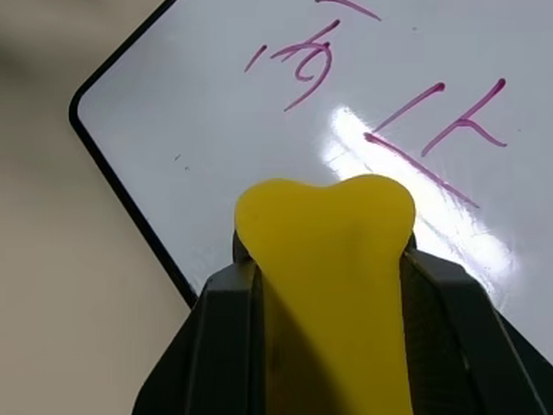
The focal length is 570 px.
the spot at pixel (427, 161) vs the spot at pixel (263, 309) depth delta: 0.08 m
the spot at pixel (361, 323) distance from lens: 0.09 m
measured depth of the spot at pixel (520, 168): 0.17 m
